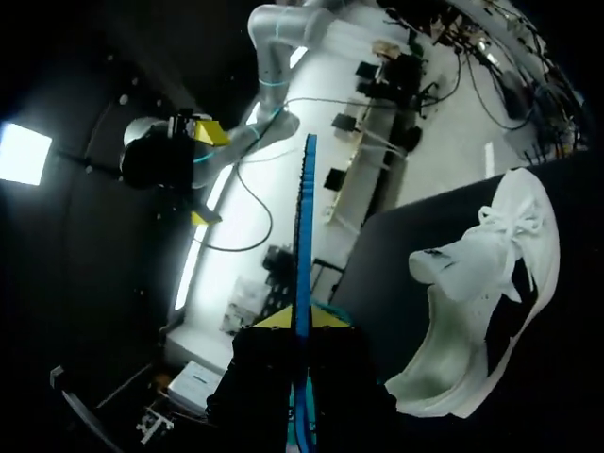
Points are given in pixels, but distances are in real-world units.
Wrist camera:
[INFO] range the point at (199, 208) to the point at (257, 191): 10 ft.
[INFO] farther object (the point at (199, 208) | the point at (143, 224)): The point at (143, 224).
[INFO] the point at (190, 270) camera depth: 9 ft.
